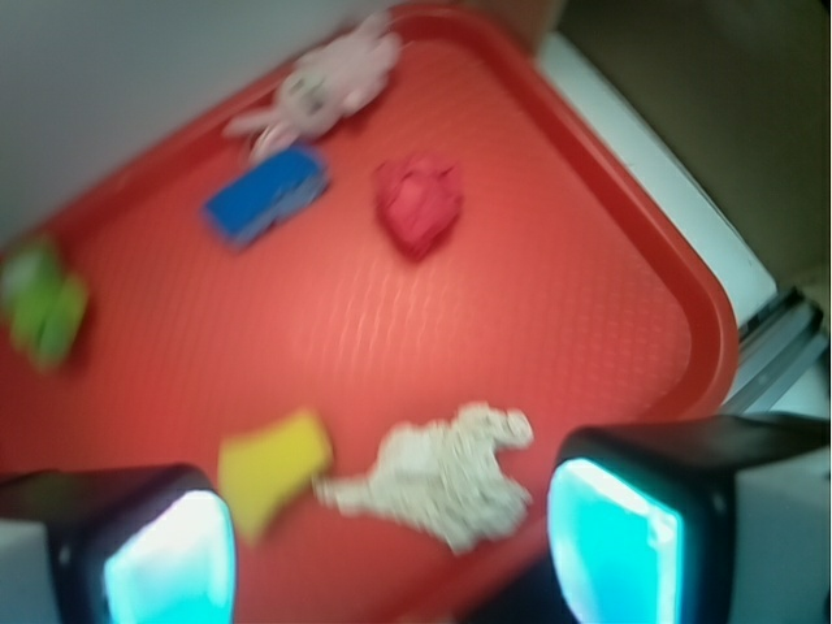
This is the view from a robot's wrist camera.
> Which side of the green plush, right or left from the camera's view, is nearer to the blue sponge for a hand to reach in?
right
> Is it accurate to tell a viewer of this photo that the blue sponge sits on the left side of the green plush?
no
